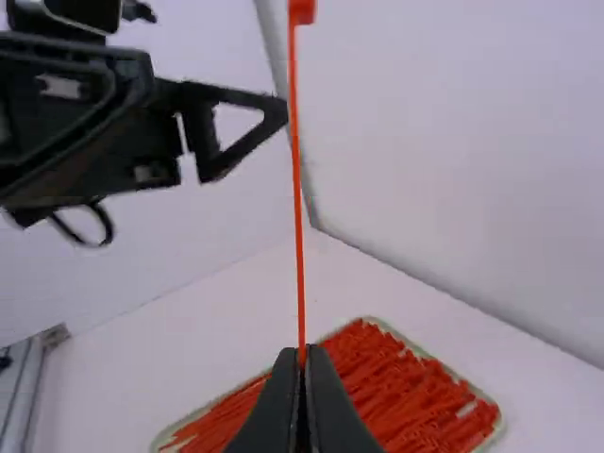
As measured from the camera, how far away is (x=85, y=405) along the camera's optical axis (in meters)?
0.584

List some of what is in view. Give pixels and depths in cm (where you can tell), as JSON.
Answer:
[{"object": "tray", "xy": [377, 387], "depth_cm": 47.0}, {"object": "tie", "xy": [297, 189]}]

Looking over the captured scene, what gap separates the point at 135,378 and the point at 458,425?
0.500 m

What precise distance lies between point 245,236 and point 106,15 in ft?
2.437

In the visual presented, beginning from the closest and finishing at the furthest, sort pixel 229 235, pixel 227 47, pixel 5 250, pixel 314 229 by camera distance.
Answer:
pixel 5 250 → pixel 227 47 → pixel 229 235 → pixel 314 229

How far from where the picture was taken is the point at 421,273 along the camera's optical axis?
71.0 centimetres

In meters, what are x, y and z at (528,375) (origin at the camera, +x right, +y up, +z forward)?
(0.282, -0.181, 0.459)

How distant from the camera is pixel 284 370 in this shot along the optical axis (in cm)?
7.7

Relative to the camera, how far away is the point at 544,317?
51.0cm

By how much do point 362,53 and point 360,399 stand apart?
541 mm

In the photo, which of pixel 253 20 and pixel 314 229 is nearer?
pixel 253 20

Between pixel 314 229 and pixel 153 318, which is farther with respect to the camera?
pixel 314 229

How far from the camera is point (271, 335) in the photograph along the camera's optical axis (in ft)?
2.100

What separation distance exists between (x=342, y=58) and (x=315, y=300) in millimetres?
452

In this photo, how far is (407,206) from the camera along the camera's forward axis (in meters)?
0.676

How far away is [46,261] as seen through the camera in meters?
0.728

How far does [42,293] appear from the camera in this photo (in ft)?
2.427

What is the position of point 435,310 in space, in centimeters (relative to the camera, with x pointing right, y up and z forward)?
(21.8, -13.0, 60.7)
